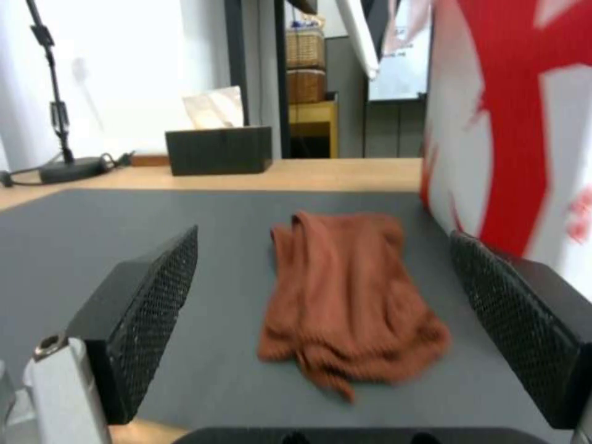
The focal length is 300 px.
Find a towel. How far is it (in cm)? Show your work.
Location: (345, 302)
Endpoints: (267, 305), (431, 308)
Apparent size = √((431 − 267)² + (308 − 305)²) = 164 px
Real size ≈ 12.5 cm
Depth = focal length × real size / apparent size = 300 × 12.5 / 164 = 22.9 cm
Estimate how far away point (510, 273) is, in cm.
9.0
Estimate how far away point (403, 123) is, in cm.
238.9
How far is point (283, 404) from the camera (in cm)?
18.0
